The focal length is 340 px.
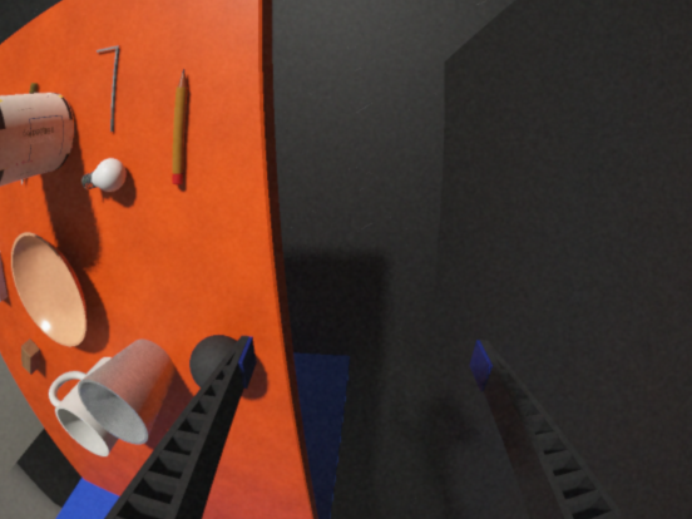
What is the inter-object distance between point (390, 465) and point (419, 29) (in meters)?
1.550

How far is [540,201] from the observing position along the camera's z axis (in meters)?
0.302

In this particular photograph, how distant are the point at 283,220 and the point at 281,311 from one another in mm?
639

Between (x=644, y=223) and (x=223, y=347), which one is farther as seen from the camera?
(x=223, y=347)

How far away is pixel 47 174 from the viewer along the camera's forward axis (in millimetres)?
232

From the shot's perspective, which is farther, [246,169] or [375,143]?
[375,143]

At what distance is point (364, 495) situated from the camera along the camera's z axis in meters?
1.371

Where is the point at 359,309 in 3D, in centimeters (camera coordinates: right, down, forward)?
(3.8, 14.3, 96.5)

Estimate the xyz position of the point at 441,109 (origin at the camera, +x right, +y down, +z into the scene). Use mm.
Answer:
(233, -364, 742)

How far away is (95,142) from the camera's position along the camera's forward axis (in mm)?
218

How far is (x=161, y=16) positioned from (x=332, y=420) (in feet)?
2.780

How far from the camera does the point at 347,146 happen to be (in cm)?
79.7

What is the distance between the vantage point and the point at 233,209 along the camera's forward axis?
0.233 metres

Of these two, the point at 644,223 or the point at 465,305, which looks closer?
the point at 644,223

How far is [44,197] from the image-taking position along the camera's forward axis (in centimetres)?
24.1

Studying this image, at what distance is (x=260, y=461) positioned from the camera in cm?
34.9

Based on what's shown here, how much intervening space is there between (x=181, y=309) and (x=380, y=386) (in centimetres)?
92.7
